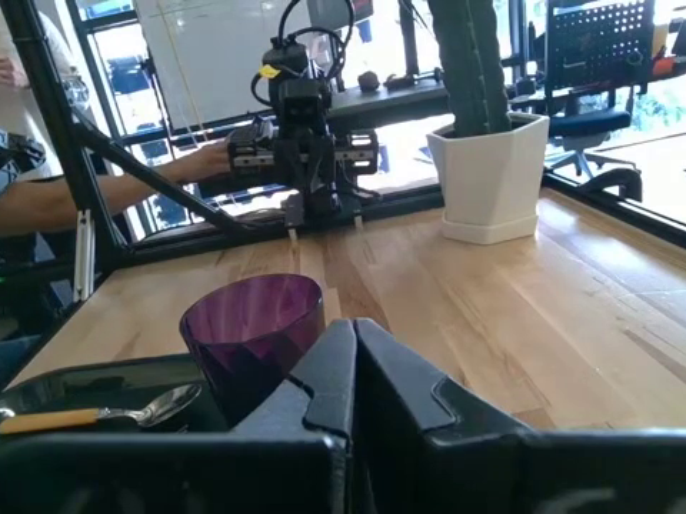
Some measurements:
The z-distance from the camera to the point at <655, 213> is 22.8 inches.
The estimated depth of the point at <665, 113> from the camera is 128.8 inches.
Of the pair the point at <325, 250> and the point at <385, 284>, the one farther out is the point at <325, 250>.
